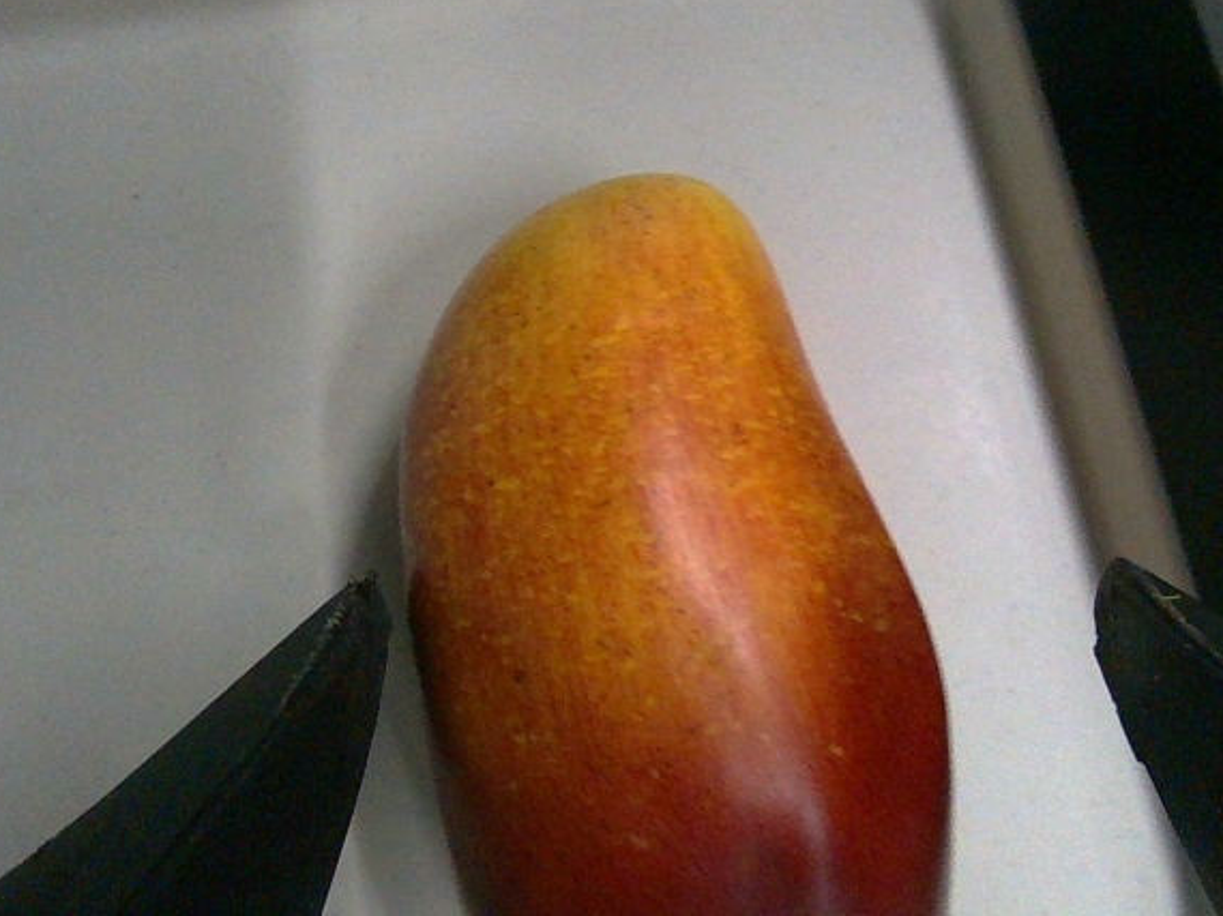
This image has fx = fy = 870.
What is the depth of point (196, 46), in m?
0.159
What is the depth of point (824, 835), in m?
0.082
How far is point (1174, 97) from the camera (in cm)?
16.6
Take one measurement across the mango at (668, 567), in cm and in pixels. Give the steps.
Real size ≈ 5.4 cm
Edge pixels: (412, 619), (882, 525)
Size in pixels = √((882 - 412)² + (619 - 525)²) = 479 px
